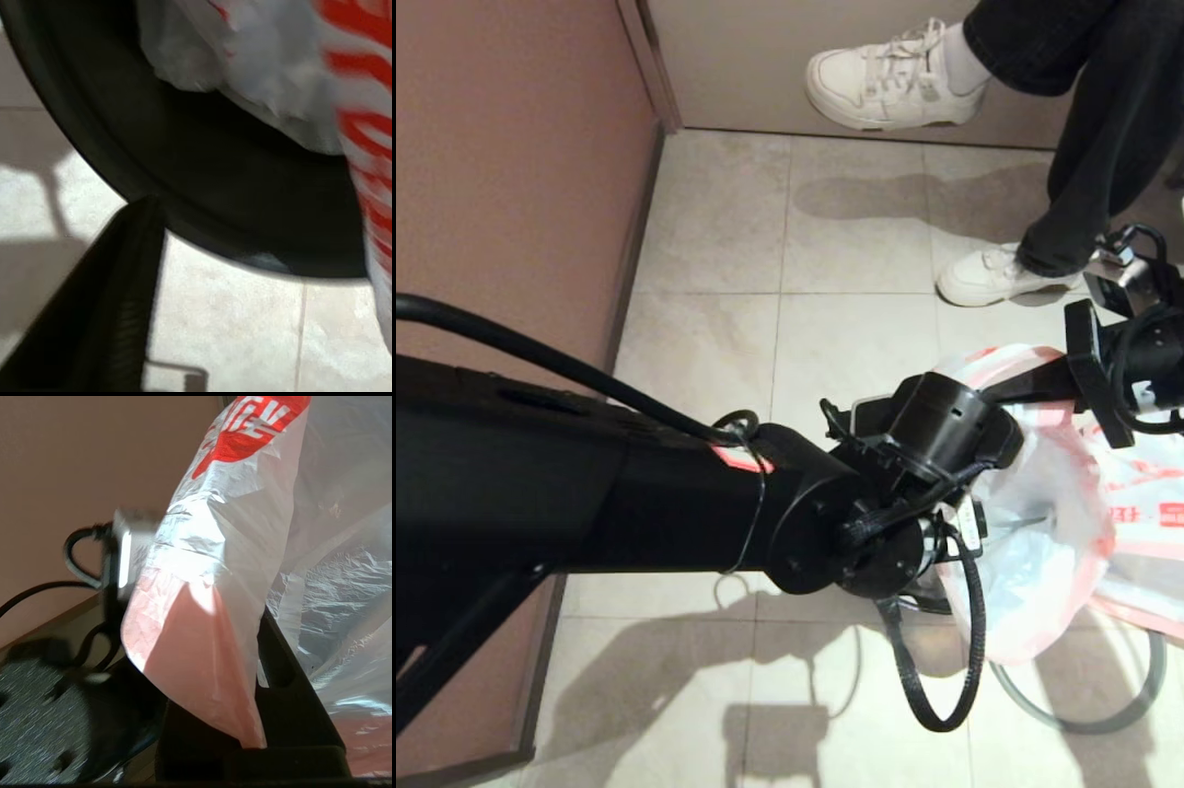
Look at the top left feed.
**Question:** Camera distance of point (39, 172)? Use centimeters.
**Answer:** 48 centimeters

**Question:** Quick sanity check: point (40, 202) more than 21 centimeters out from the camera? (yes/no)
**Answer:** Yes

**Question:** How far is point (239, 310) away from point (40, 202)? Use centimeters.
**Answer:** 20 centimeters

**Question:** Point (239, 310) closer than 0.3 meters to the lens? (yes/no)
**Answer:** No

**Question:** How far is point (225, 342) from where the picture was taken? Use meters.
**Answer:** 0.56 meters

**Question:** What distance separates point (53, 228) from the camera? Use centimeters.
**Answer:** 50 centimeters

